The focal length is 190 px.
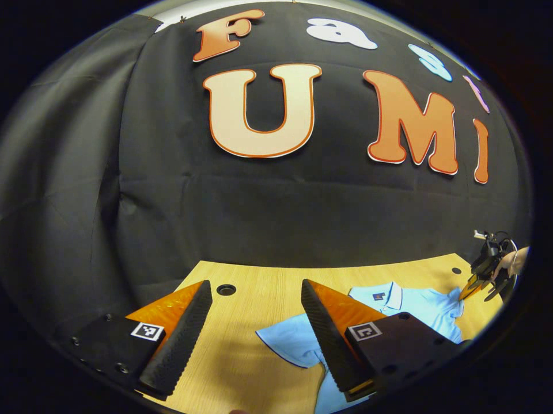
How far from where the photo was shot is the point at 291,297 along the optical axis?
1.318 ft

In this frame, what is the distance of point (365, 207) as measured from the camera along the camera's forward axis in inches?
18.26

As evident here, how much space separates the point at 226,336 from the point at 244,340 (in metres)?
0.04

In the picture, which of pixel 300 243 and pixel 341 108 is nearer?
pixel 341 108

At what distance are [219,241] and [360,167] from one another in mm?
474

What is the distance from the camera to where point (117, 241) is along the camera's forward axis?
0.39 metres

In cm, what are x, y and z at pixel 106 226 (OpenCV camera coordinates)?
(-47.6, 6.1, 35.3)

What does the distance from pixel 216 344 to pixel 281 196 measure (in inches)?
16.91

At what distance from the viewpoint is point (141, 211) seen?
0.45m

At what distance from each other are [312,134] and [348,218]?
0.27 metres

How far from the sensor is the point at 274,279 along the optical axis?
18.94 inches

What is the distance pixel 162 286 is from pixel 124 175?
43.9 cm

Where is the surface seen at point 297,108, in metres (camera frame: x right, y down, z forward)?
(0.061, -0.287, 0.409)

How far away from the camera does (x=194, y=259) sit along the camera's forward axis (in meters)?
0.55

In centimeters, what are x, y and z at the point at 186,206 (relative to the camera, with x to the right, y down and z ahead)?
(-26.8, -0.2, 50.7)

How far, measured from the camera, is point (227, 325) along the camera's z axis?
0.30 m

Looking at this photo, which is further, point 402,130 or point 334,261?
point 334,261

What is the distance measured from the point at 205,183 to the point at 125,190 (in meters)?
0.26

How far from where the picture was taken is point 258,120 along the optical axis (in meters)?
0.43

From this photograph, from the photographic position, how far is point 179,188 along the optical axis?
49.0 cm
